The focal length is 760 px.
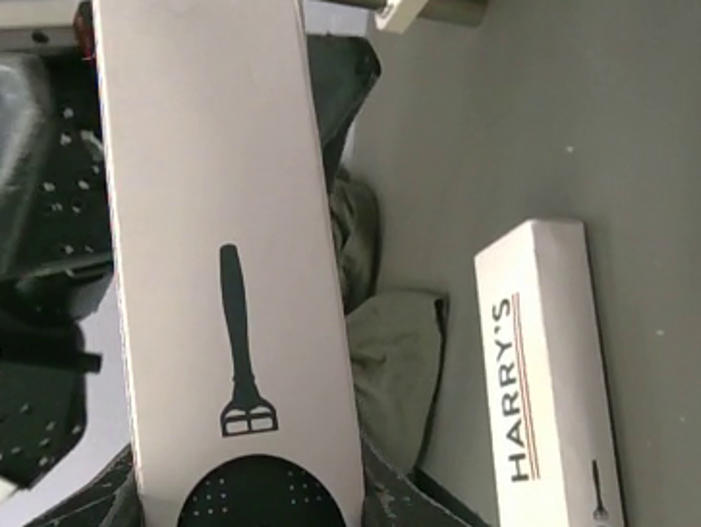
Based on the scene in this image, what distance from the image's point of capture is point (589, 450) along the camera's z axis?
1.188 ft

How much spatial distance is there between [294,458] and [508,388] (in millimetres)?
302

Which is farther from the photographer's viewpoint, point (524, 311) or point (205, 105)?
point (524, 311)

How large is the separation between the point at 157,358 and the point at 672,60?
1.065 ft

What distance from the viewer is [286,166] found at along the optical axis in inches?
4.71

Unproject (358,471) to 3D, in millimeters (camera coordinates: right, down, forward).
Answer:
(1, 31, 111)

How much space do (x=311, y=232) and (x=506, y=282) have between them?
30.5 cm

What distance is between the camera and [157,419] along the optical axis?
109mm

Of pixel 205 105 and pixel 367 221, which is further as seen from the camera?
pixel 367 221

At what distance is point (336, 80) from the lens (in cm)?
22.0

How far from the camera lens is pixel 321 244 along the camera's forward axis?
11.9 cm

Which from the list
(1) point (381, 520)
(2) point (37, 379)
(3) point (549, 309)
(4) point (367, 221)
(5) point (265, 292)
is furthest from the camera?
(4) point (367, 221)

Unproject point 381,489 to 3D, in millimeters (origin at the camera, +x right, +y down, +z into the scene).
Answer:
(4, 32, 106)

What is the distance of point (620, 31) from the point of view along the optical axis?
15.64 inches

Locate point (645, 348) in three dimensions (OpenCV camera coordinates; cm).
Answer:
(13.6, 4.0, 36.1)

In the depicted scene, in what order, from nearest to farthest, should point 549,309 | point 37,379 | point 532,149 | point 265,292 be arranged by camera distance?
point 265,292 → point 37,379 → point 549,309 → point 532,149

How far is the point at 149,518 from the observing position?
102mm

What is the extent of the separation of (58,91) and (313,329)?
198 millimetres

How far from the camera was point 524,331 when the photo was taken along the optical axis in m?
0.390

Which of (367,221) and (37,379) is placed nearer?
(37,379)

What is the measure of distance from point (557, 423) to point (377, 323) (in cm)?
24.8

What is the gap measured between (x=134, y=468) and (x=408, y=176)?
509 millimetres

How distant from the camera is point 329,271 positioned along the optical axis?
0.118 m
